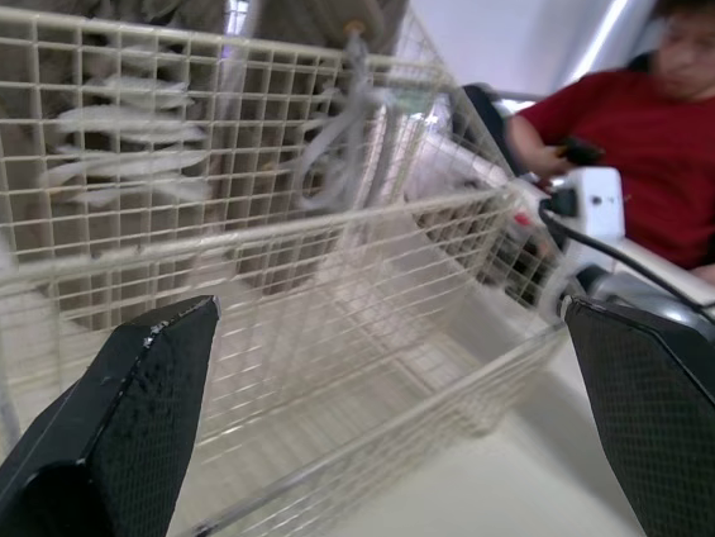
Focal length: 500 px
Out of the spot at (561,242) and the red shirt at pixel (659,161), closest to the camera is the spot at (561,242).
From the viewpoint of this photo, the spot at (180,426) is 79 mm away.
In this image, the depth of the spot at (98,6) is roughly 160 mm.
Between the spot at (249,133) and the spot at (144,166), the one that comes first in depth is the spot at (144,166).
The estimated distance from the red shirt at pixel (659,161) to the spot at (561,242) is 891 mm.
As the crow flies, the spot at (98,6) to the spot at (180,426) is 148 mm.
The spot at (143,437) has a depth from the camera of 66 mm.
